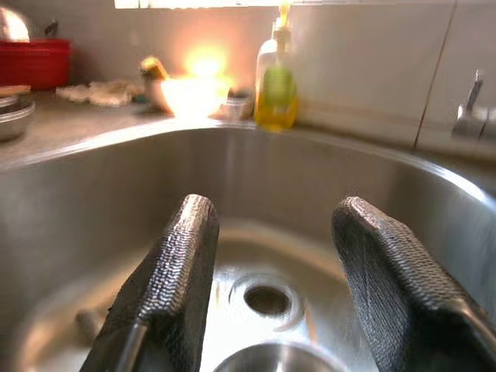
Looking at the drain at (268, 298), how wide is it in millimeters? Format: JSON
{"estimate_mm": 65}

